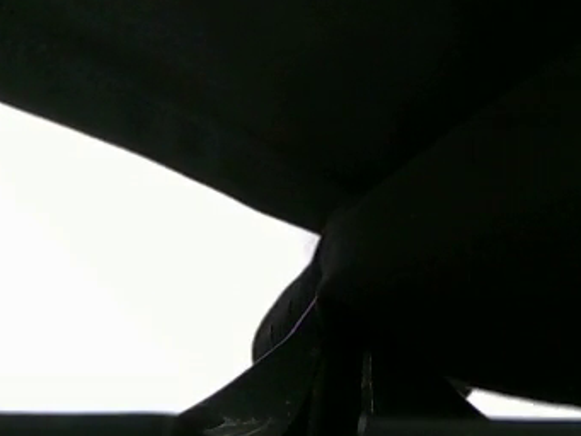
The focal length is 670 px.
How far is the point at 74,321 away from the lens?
26.7 cm

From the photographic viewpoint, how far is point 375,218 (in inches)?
5.52

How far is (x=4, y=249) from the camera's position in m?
0.247

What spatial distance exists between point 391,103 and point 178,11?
0.061m

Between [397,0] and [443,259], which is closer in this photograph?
[443,259]

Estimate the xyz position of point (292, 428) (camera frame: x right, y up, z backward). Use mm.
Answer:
(0, -22, -72)

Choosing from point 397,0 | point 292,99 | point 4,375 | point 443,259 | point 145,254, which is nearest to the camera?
point 443,259

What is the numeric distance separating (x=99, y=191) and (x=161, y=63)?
0.058 m

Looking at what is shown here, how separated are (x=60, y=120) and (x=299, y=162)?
0.226 ft

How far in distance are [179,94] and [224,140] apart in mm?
18

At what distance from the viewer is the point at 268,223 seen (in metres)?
0.229

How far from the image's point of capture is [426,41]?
17.1 centimetres

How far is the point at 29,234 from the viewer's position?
9.48 inches

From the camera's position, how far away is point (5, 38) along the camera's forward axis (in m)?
0.186

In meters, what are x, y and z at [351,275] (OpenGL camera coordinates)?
(0.012, -0.011, -0.130)

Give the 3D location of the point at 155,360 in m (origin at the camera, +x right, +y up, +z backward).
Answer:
(-0.053, -0.057, -0.278)

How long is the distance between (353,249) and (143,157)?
0.092 metres

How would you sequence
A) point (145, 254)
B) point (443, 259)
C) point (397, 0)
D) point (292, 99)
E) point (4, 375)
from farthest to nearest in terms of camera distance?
point (4, 375)
point (145, 254)
point (292, 99)
point (397, 0)
point (443, 259)

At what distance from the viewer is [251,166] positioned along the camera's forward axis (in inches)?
8.00

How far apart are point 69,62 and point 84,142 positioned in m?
0.032

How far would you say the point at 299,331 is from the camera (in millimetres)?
111

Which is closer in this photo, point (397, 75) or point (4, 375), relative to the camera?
point (397, 75)

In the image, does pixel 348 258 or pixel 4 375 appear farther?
pixel 4 375
